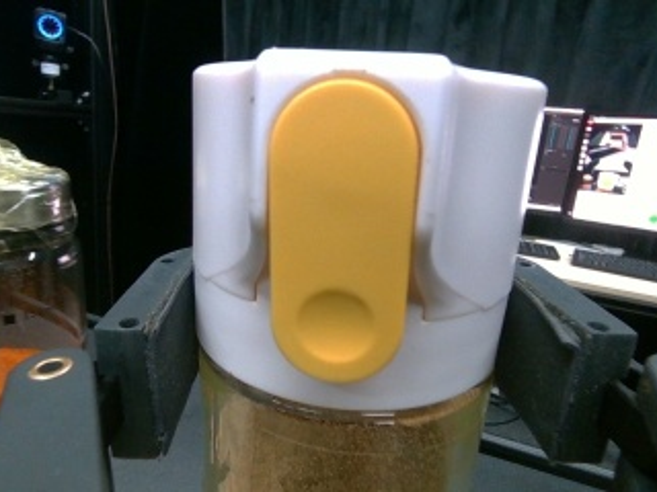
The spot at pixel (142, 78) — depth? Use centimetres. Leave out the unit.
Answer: 127.0
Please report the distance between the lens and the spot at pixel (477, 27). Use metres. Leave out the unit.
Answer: 1.583
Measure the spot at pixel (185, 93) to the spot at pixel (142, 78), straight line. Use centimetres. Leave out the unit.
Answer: 13.8
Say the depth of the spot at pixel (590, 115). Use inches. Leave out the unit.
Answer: 54.2
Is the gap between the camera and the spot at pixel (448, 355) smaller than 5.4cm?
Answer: No
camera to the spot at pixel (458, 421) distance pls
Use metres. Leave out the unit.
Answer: 0.076
